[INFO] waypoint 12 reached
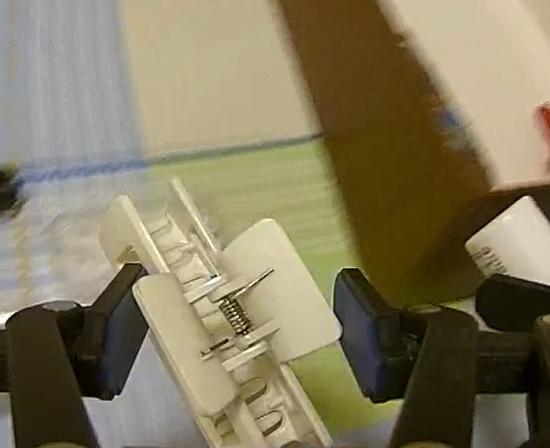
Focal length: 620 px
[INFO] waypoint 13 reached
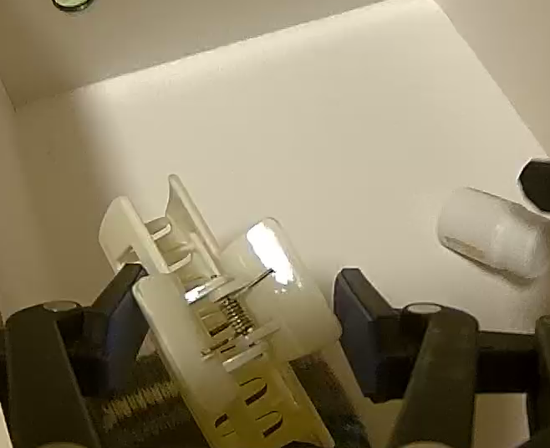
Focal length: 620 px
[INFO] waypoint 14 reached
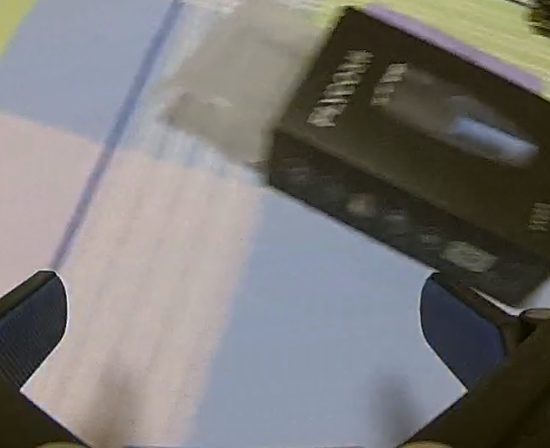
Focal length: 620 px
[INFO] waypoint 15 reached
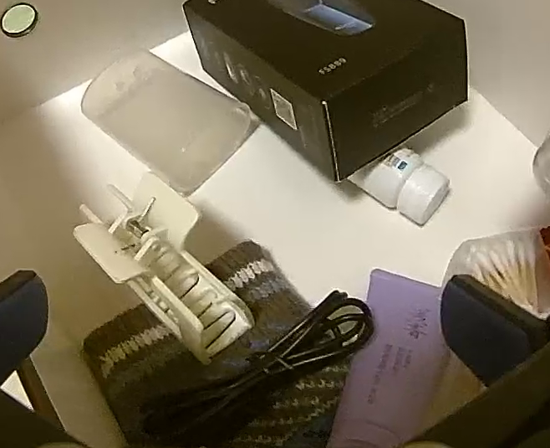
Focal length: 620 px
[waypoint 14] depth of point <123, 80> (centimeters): 28.4
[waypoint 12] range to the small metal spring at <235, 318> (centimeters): 15.0
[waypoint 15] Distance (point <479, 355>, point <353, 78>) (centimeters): 13.9
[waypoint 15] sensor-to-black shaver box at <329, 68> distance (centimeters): 24.0
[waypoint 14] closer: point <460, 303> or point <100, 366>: point <460, 303>
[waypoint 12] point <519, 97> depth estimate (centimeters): 43.6
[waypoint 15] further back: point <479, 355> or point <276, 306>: point <276, 306>
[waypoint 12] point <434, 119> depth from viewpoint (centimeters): 24.2
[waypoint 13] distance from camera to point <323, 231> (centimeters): 26.7
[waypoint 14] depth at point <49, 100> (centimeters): 27.4
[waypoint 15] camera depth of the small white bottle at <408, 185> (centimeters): 27.0
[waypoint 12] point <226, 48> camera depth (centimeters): 40.4
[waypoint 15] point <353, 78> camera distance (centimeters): 23.4
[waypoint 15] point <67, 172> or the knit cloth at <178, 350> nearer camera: knit cloth at <178, 350>
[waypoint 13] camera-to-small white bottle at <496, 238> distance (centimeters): 23.6
